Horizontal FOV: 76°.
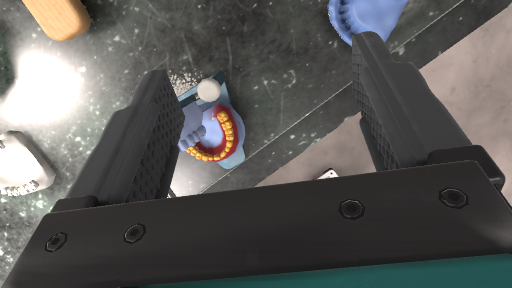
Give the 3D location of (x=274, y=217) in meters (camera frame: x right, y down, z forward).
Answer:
(0.004, 0.014, 0.063)

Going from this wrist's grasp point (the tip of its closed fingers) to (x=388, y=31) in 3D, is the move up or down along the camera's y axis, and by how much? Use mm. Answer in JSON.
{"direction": "up", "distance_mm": 69}

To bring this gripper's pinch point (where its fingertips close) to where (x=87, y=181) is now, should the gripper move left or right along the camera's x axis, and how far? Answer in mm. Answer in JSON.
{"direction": "left", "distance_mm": 52}

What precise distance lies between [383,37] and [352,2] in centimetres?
4.1

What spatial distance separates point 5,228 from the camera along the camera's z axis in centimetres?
37.7

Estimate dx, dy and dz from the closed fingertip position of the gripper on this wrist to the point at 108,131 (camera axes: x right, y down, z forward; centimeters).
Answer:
(-5.4, 2.5, -3.5)

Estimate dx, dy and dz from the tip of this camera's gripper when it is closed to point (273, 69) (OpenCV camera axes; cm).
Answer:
(1.4, -4.1, 16.3)

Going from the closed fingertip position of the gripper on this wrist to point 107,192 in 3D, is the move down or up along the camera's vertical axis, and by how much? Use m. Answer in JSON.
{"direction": "down", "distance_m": 0.043}

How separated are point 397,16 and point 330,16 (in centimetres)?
5.7

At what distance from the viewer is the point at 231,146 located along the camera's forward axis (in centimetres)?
30.4

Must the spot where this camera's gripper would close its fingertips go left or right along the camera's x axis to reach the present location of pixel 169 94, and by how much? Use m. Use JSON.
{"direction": "left", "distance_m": 0.040}

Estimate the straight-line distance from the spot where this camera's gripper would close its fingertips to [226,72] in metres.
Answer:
0.172

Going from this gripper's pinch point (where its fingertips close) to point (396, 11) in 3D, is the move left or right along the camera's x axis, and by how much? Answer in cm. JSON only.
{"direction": "right", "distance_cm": 11.7}

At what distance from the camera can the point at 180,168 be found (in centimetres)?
34.9

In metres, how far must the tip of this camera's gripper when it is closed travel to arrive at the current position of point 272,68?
0.168

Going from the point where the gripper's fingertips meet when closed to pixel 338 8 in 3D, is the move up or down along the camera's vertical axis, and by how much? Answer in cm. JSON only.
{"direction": "up", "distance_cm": 8.8}

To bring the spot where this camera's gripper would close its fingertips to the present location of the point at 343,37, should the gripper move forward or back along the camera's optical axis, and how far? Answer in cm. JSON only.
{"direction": "forward", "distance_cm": 14.1}

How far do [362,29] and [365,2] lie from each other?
0.022 meters

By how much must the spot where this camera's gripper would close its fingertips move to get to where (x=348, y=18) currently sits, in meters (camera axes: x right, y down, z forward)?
(0.079, -0.081, 0.139)

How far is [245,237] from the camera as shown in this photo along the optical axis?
0.061 m
